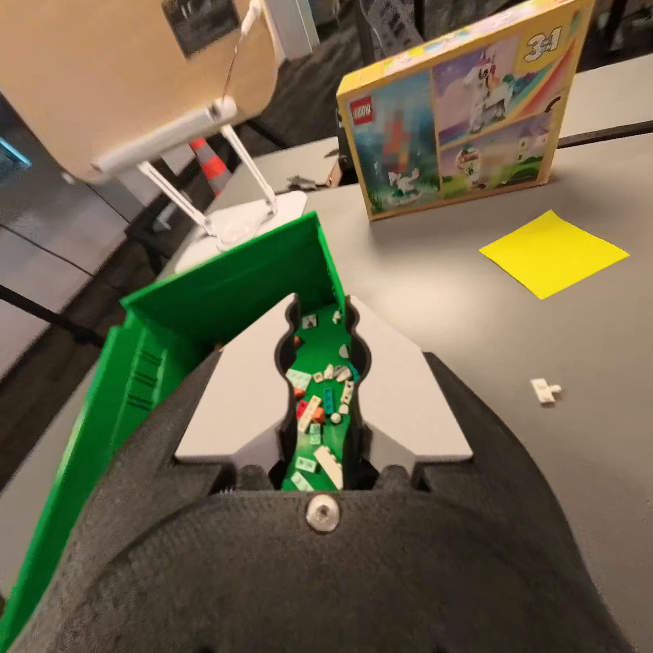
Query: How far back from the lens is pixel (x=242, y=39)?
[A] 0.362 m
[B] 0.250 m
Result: [B]
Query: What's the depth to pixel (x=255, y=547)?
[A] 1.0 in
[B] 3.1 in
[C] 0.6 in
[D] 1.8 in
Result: [D]
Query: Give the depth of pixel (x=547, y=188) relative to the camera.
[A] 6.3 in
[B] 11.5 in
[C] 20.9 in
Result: [B]
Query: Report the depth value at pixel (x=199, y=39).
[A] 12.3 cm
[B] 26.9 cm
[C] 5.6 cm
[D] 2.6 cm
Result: [B]
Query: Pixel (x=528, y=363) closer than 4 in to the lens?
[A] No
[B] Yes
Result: [A]
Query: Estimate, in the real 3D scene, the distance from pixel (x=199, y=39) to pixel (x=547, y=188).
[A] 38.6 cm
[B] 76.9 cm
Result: [A]
